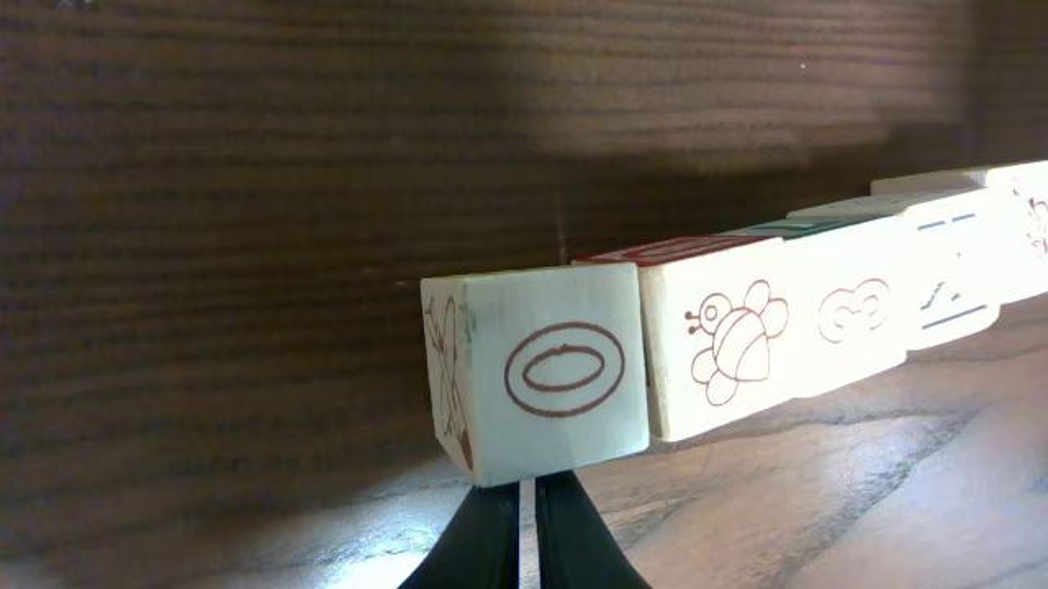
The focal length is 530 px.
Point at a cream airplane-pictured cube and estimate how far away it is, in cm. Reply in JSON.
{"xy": [1017, 272], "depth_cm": 12.1}
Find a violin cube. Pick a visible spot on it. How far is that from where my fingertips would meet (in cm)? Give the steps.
Where the fingertips would meet: at (522, 484), depth: about 9.5 cm
Violin cube: at (533, 329), depth: about 7.7 cm
Ahead = object depth - fingertip depth = 7.7 - 9.5 = -1.8 cm
Right of the fingertips: about 0.2 cm
Down from the fingertips: about -2.9 cm
Straight-line distance = sqrt(ahead^2 + right^2 + down^2) = sqrt((-1.8)^2 + 0.2^2 + (-2.9)^2) = 3.4 cm
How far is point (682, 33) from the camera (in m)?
0.116
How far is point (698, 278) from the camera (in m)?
0.087
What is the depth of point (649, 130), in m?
0.116
